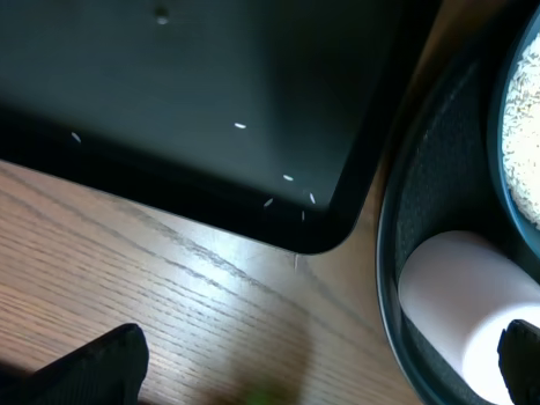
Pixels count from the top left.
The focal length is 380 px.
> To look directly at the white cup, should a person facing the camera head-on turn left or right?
Left.
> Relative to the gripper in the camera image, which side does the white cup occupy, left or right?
Right.
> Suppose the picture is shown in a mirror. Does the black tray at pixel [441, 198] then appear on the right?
No.
